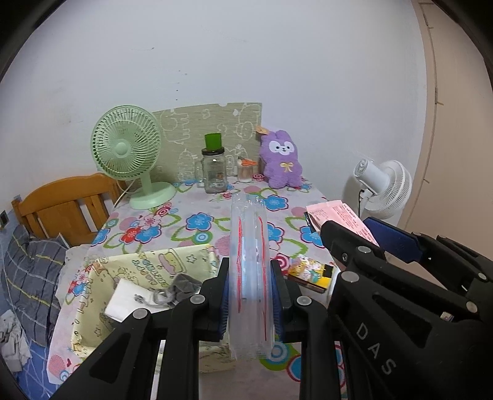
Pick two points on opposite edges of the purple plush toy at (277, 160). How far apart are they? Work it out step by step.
Actual size ~ 11.7 cm
Endpoints: (264, 163), (297, 156)
Size in pixels = sqrt((297 - 264)**2 + (163 - 156)**2) = 34 px
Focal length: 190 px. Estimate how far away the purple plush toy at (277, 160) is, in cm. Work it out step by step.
Depth = focal length * actual size / size in pixels = 190 * 11.7 / 34 = 65.4 cm
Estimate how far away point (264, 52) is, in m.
0.493
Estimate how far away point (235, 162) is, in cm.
71.5
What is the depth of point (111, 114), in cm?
33.7
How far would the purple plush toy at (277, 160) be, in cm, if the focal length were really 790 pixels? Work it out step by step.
Depth = focal length * actual size / size in pixels = 790 * 11.7 / 34 = 271.9 cm
